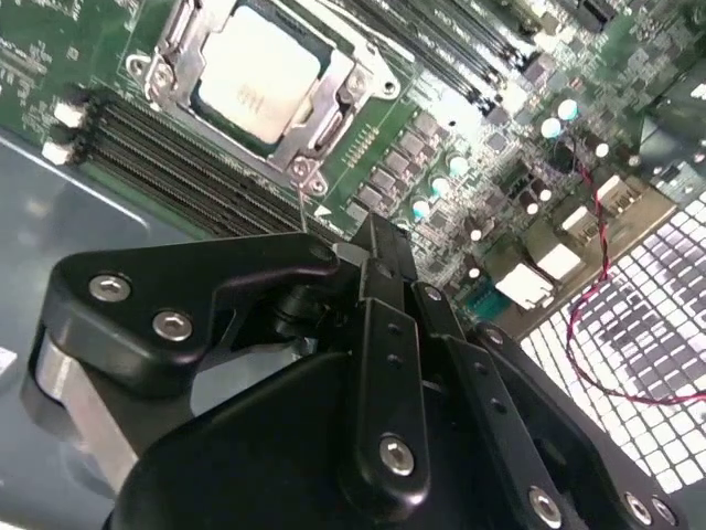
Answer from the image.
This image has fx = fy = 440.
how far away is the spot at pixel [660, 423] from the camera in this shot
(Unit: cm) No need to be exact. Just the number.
14

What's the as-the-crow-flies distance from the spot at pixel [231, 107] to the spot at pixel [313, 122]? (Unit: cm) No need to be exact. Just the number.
4

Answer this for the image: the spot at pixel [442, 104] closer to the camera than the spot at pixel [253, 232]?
yes

